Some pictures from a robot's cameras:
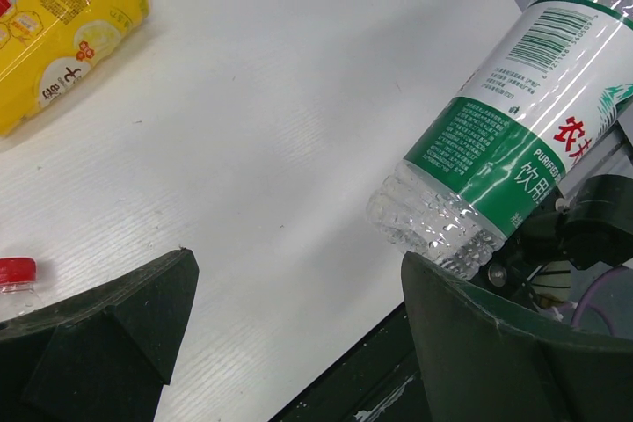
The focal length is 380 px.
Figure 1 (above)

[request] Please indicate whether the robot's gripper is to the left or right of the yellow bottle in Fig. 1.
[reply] right
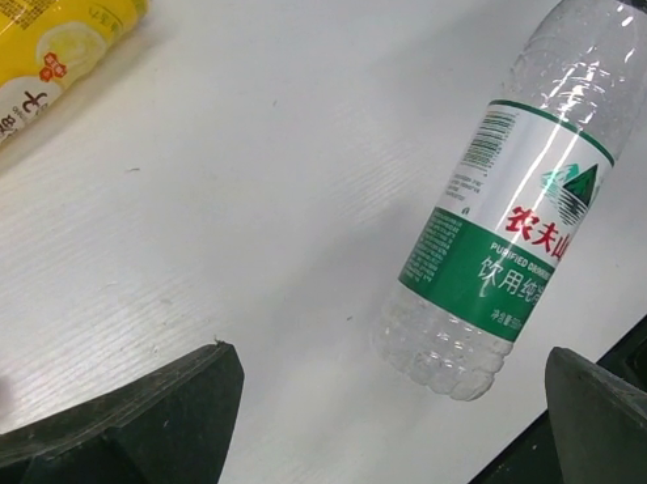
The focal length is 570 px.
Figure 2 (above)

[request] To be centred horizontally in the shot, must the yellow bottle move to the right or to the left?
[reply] right
